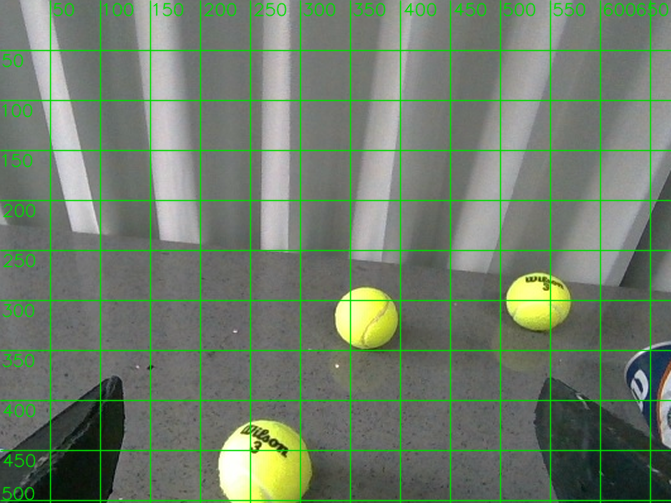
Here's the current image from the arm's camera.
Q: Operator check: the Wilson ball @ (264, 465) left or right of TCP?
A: left
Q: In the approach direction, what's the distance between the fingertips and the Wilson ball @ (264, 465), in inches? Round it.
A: 6 inches
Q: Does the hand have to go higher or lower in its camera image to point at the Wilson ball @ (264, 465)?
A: down
